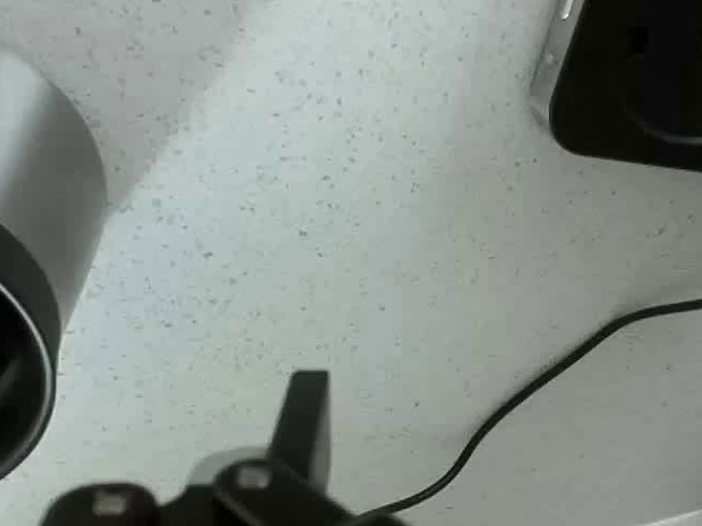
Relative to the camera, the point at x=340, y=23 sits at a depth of 42.0 centimetres.
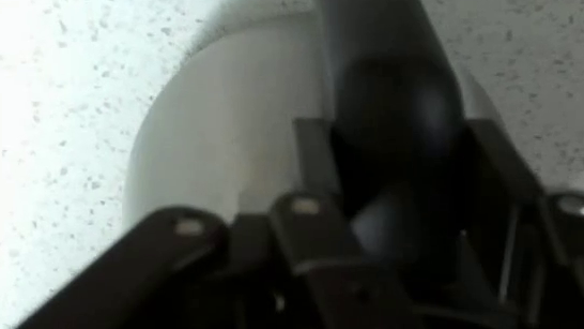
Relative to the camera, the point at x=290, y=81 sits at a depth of 24.2 centimetres.
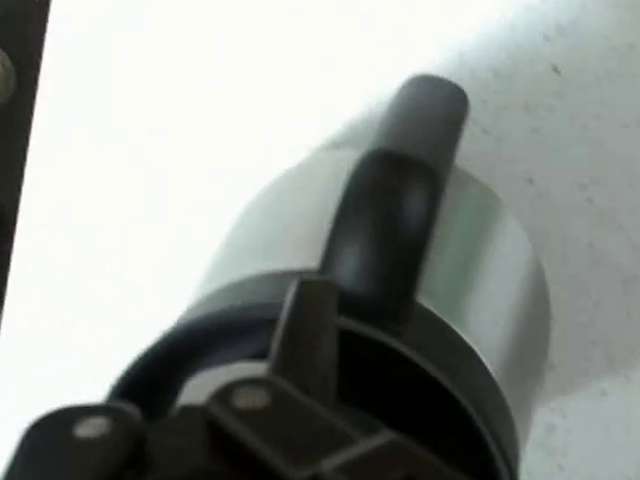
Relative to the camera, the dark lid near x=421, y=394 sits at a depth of 24.2 centimetres.
